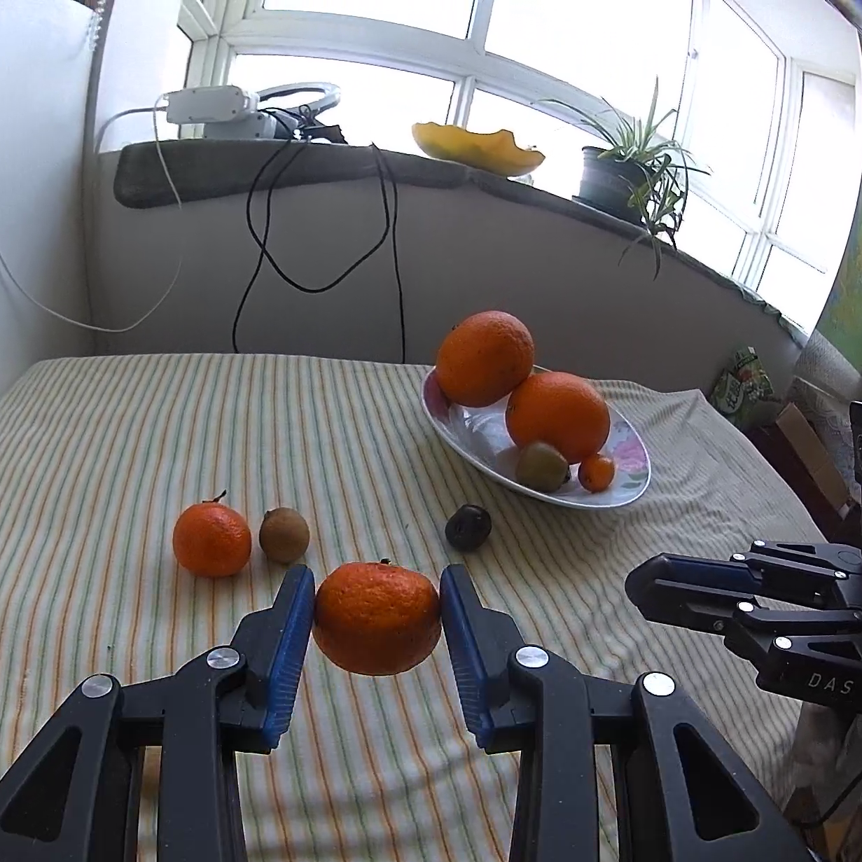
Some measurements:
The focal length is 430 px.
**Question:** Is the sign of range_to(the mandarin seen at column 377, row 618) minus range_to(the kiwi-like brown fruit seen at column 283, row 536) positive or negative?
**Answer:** Negative

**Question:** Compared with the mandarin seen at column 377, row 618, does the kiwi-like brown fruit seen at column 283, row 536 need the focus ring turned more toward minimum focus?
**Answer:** No

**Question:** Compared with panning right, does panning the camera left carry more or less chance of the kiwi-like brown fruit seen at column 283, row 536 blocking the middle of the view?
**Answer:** More

